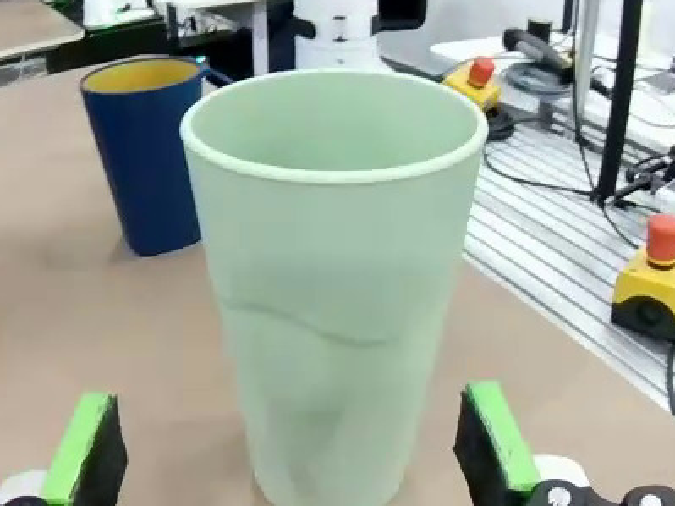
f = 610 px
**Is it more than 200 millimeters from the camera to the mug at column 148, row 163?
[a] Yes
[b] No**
a

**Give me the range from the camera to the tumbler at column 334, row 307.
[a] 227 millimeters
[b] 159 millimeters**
b

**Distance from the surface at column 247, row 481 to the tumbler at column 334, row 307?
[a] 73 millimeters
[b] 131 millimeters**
b

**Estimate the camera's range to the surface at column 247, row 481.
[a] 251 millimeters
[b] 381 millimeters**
a

